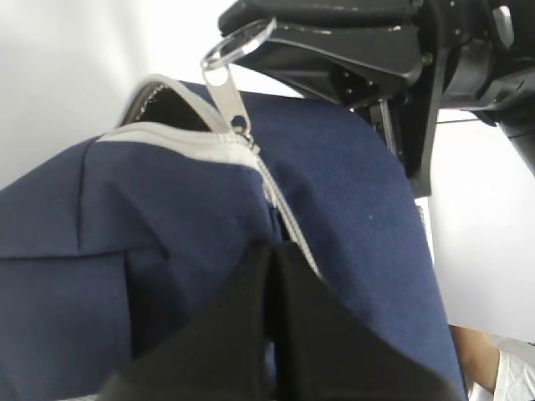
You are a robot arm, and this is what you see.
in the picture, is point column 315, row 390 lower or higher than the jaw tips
lower
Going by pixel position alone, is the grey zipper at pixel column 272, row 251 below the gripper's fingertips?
no
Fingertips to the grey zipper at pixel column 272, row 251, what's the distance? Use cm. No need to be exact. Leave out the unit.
2
